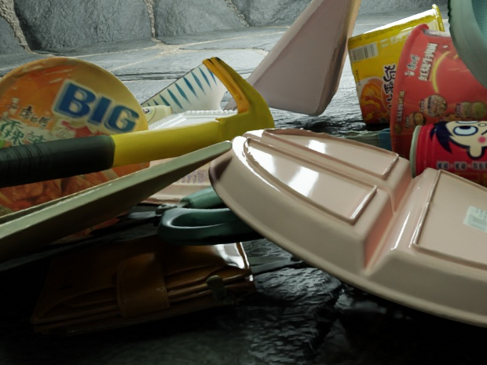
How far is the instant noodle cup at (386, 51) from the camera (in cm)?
86.2
